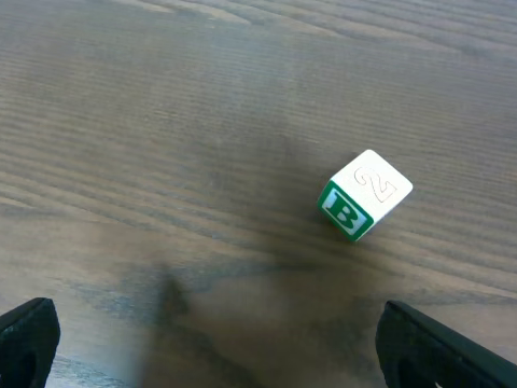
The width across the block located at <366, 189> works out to 41 mm.
